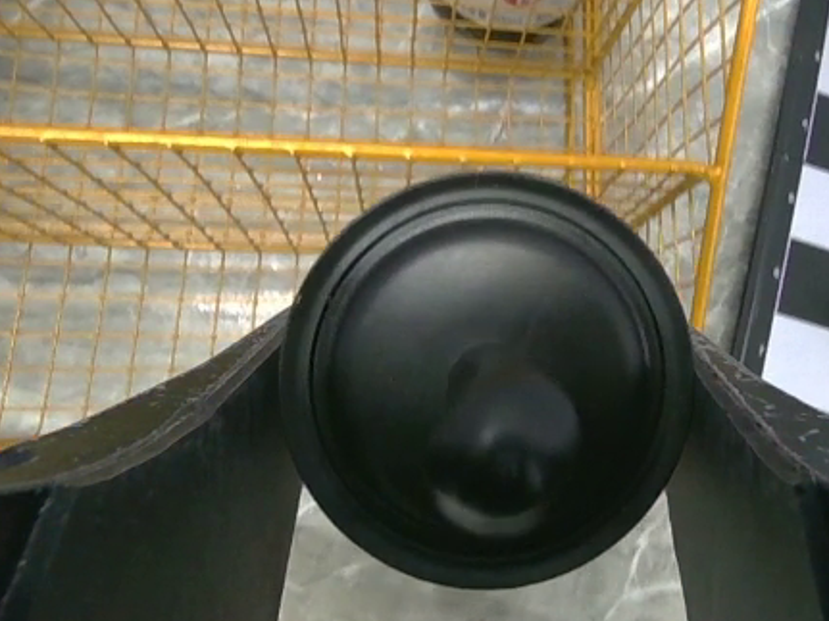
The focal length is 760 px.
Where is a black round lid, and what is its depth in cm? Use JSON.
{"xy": [489, 348], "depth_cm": 10.8}
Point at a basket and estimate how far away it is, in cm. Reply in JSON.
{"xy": [185, 56], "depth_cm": 32.3}
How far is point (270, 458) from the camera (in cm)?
11.3
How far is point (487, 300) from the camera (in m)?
0.11
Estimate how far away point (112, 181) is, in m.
0.30
